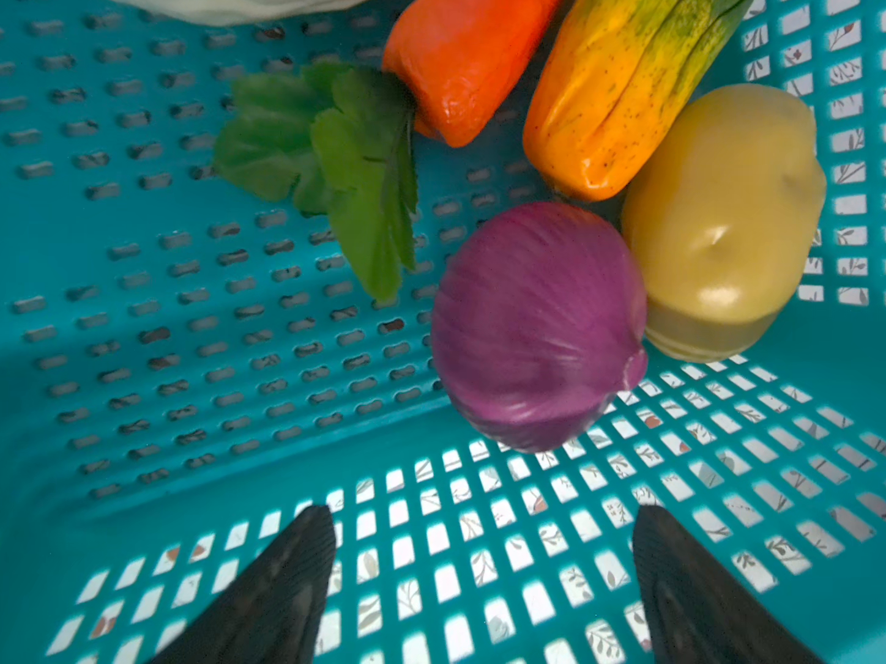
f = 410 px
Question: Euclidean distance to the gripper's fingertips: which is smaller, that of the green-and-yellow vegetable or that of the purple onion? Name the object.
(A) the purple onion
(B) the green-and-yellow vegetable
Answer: (A) the purple onion

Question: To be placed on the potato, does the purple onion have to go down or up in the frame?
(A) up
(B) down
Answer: (A) up

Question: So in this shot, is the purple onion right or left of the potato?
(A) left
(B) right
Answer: (A) left

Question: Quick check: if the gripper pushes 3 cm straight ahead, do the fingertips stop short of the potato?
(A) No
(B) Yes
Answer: (B) Yes

